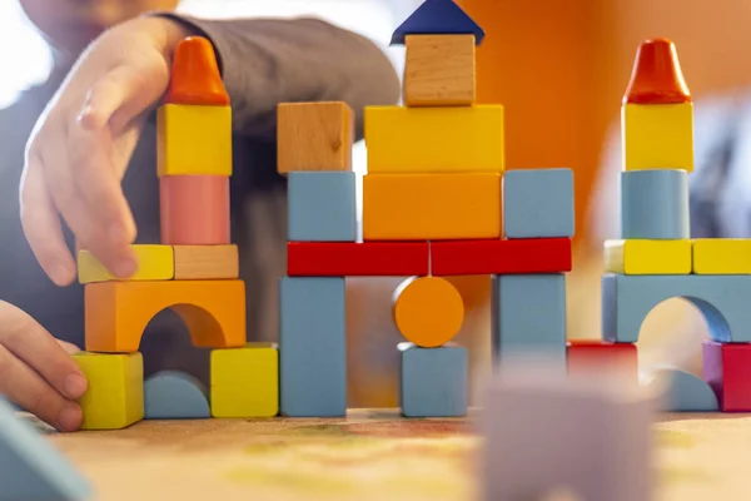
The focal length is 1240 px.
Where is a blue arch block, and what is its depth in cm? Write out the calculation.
Location: (689, 287)
Edge pixels: (602, 302), (750, 304)
Span in pixels = sqrt((750 - 602)^2 + (304 - 302)^2) = 148 px
True span: about 6.4 cm
Distance from the camera = focal length * true span / span in pixels = 1240 * 6.4 / 148 = 53.6 cm
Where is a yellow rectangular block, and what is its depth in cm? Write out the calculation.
Location: (434, 139)
Edge pixels: (366, 139), (502, 139)
Span in pixels = 502 - 366 = 136 px
True span: about 5.9 cm
Distance from the camera = focal length * true span / span in pixels = 1240 * 5.9 / 136 = 53.8 cm
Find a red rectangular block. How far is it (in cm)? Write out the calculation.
Location: (501, 257)
Edge pixels: (431, 258), (570, 254)
Span in pixels = sqrt((570 - 431)^2 + (258 - 254)^2) = 139 px
True span: about 5.9 cm
Distance from the camera = focal length * true span / span in pixels = 1240 * 5.9 / 139 = 52.6 cm
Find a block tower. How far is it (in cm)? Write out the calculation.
Location: (180, 263)
Edge pixels: (135, 421), (207, 41)
Span in pixels = sqrt((207 - 135)^2 + (421 - 41)^2) = 387 px
True span: about 16.6 cm
Distance from the camera = focal length * true span / span in pixels = 1240 * 16.6 / 387 = 53.2 cm
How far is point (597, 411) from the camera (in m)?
0.351
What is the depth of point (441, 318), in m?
0.527
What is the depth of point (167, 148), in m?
0.536
